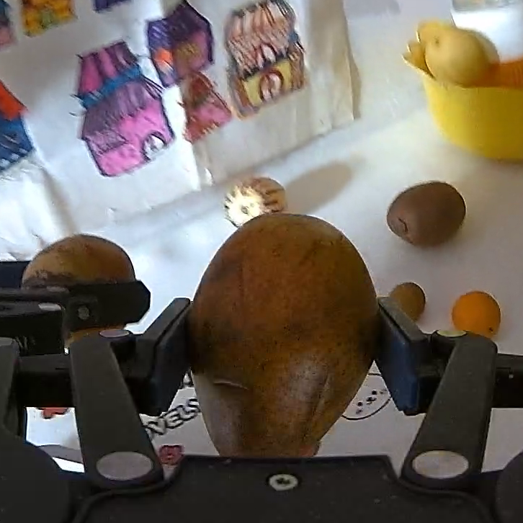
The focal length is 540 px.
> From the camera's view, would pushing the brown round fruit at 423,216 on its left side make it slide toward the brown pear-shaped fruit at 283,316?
no
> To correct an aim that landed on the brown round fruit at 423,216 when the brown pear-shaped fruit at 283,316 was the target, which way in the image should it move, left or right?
left
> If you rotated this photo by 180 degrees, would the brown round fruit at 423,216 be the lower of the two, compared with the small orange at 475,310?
yes
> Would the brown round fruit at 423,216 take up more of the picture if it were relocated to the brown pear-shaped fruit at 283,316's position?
yes
